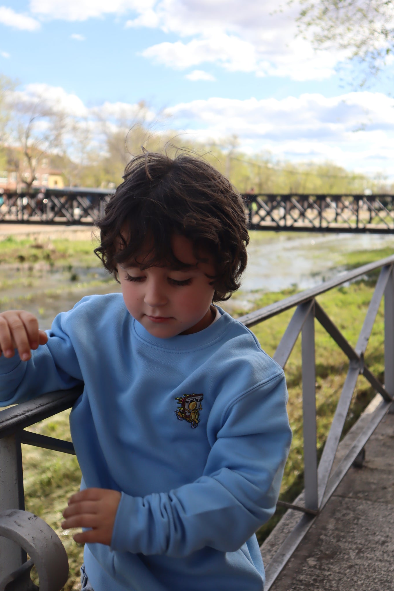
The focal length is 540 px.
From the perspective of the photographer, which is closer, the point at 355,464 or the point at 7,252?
the point at 355,464

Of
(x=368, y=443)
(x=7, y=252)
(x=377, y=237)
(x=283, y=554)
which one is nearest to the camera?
(x=283, y=554)

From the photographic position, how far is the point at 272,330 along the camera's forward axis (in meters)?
8.63

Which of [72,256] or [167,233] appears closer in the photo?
[167,233]

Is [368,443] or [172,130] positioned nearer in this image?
[172,130]

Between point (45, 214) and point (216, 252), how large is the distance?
1339 inches

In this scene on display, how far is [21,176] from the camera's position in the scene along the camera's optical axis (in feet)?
156

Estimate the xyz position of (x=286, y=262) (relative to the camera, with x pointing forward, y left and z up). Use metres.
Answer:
(24.21, -4.05, 1.51)

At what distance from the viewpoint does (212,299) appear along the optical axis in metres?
1.09

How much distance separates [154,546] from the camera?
2.50ft

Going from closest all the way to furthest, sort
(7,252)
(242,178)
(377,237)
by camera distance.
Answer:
1. (7,252)
2. (377,237)
3. (242,178)

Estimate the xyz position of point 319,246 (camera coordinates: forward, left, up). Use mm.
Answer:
(32922, -7539, 3001)

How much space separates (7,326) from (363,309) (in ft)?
33.0

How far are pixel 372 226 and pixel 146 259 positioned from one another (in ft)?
97.3

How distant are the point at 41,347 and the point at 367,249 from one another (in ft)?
96.8

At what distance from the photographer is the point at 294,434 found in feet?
15.5

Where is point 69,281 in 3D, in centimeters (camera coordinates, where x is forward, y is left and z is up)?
(1914, 455, 50)

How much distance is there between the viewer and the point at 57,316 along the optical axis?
1.09 metres

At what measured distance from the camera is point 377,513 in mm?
2345

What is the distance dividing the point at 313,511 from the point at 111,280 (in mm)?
16718

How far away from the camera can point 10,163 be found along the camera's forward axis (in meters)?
48.9

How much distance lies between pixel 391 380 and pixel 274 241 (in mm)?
32891

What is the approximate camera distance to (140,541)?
0.76 meters
